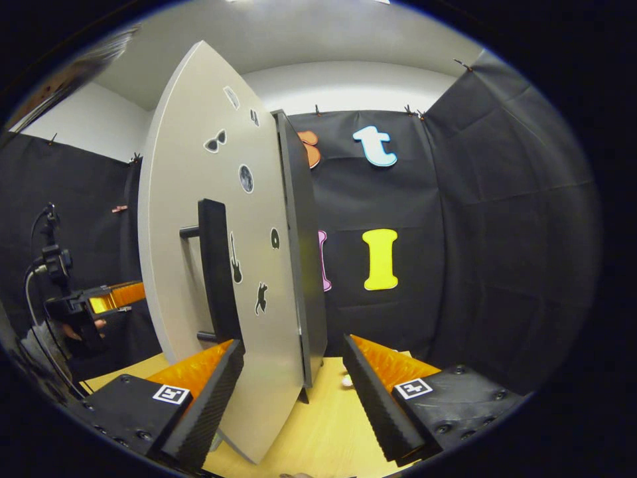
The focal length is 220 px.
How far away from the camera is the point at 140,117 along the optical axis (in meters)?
0.923

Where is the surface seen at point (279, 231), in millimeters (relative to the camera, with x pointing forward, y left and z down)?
(371, 69, -15)

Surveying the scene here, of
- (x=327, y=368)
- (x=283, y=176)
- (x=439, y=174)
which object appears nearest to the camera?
(x=283, y=176)

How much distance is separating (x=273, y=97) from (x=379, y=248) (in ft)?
3.779

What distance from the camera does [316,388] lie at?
0.545 m

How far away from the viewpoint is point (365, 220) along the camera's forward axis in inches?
35.58

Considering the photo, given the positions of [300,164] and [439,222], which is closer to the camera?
[300,164]

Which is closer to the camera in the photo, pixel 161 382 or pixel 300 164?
pixel 161 382

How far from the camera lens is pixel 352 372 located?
0.368 ft

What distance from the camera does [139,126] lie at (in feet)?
3.060

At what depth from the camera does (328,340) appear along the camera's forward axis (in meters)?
0.890

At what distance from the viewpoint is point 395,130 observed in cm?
91.8

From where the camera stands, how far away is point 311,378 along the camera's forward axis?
0.409 metres

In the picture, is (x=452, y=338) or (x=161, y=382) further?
(x=452, y=338)

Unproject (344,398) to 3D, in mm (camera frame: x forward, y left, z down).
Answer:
(474, -104, 547)

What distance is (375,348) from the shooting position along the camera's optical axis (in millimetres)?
119

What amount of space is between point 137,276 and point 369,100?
1.719 metres

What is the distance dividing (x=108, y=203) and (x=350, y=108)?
4.820 feet

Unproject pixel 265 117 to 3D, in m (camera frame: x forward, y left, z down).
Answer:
(0.380, 0.102, -0.301)

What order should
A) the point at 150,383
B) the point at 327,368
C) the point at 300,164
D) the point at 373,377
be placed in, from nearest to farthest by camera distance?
the point at 150,383 < the point at 373,377 < the point at 300,164 < the point at 327,368

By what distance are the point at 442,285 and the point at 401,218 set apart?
1.344 ft

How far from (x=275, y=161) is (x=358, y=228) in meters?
0.581

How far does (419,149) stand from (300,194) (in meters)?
0.800
